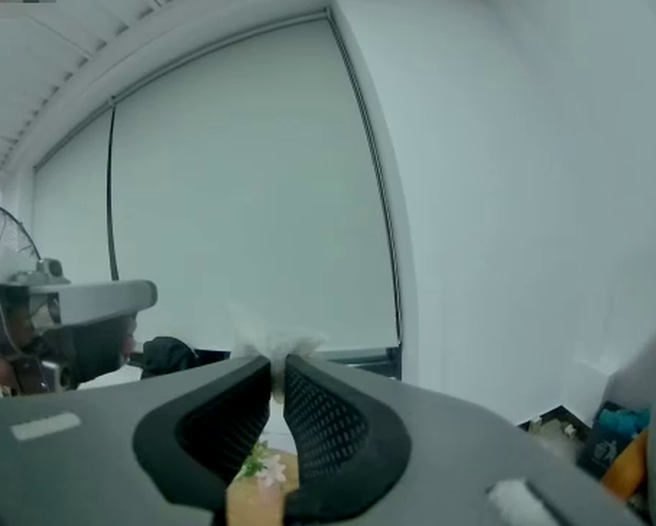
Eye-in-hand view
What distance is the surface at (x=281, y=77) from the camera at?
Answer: Approx. 94 centimeters
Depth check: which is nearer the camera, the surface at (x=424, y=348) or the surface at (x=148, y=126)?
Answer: The surface at (x=424, y=348)
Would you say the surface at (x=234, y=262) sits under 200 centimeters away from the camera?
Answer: Yes
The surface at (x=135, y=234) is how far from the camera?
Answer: Approx. 102 centimeters
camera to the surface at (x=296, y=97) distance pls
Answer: Approx. 95 centimeters
